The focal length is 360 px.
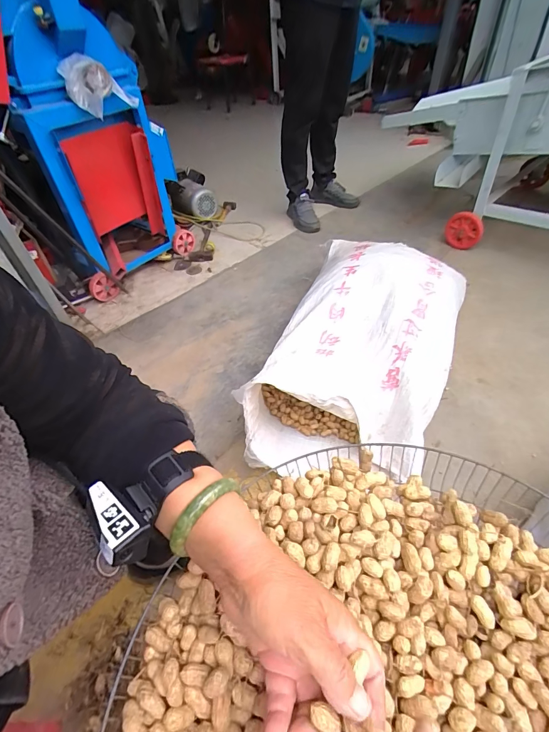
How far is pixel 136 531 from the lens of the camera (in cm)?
26.9

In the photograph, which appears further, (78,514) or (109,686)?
(109,686)

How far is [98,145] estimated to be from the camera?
130.5cm

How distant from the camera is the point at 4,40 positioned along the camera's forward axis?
2.941 ft

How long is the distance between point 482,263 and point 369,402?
0.93m

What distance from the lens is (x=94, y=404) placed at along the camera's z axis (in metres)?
0.31

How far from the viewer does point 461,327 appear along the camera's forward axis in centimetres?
117.9

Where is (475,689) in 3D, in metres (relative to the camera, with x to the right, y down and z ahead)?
(0.171, 0.275, 0.302)

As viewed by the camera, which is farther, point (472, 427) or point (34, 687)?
point (472, 427)

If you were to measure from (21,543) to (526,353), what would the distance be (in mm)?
1248

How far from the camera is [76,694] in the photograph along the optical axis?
0.60 m

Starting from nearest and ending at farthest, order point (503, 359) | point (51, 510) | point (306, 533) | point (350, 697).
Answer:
point (350, 697) < point (51, 510) < point (306, 533) < point (503, 359)

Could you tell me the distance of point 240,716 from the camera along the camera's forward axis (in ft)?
0.94

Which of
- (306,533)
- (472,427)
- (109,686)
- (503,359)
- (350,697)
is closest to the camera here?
(350,697)

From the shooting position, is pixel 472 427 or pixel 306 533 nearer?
pixel 306 533

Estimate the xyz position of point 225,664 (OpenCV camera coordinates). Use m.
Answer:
(-0.039, 0.243, 0.289)

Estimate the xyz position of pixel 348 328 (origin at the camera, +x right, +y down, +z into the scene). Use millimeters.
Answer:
(205, -105, 981)

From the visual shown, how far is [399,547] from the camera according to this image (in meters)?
0.36

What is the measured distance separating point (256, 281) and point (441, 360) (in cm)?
76.1

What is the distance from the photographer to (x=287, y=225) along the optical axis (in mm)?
1739

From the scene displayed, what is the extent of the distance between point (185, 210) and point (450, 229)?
46.48 inches

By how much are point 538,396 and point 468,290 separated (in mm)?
484

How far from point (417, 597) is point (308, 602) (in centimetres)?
15.8
